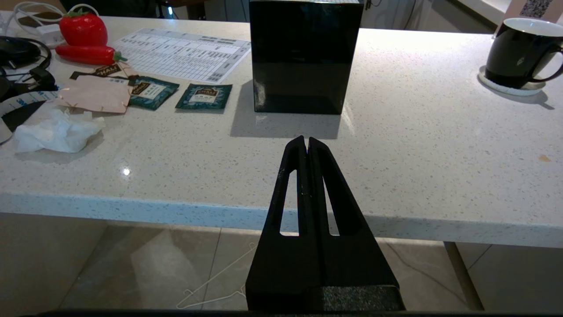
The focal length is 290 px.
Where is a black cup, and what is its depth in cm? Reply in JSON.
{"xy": [528, 41], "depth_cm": 44.7}
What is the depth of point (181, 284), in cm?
112.1
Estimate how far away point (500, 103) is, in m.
0.474
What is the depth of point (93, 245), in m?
1.196
